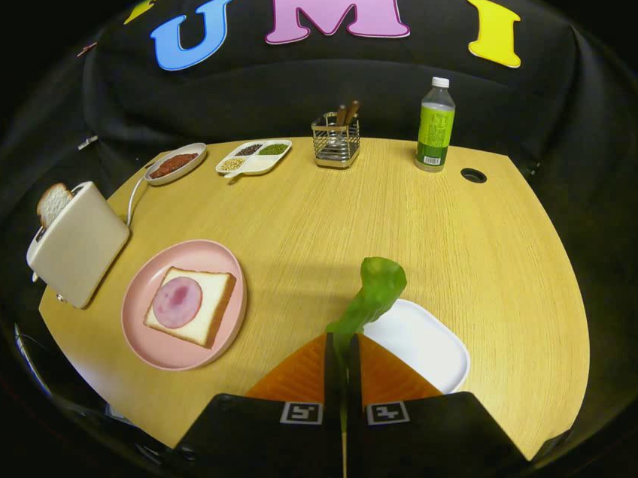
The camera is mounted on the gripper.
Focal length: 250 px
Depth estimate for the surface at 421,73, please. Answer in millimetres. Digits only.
440
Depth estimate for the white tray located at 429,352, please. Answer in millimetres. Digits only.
200
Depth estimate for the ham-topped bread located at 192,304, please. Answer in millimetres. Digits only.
253
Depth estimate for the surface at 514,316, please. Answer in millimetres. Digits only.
212
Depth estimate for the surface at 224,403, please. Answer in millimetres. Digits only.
64
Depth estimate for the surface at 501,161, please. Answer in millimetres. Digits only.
451
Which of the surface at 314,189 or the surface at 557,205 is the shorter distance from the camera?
surface at 314,189
